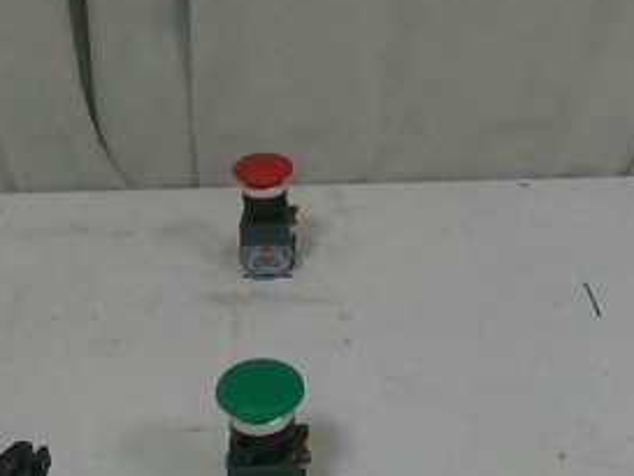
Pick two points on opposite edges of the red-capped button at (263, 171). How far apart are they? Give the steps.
Real size: about 3.6 cm
Endpoints: (233, 171), (291, 171)
Apparent size = 291 - 233 = 58 px
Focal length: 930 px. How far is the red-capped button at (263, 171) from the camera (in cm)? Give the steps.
Depth = focal length * real size / apparent size = 930 * 3.6 / 58 = 57.7 cm
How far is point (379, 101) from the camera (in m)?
0.662
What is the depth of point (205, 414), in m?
0.495
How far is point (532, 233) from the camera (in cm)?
64.6
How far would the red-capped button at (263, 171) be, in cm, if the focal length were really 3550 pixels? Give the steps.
Depth = focal length * real size / apparent size = 3550 * 3.6 / 58 = 220.3 cm
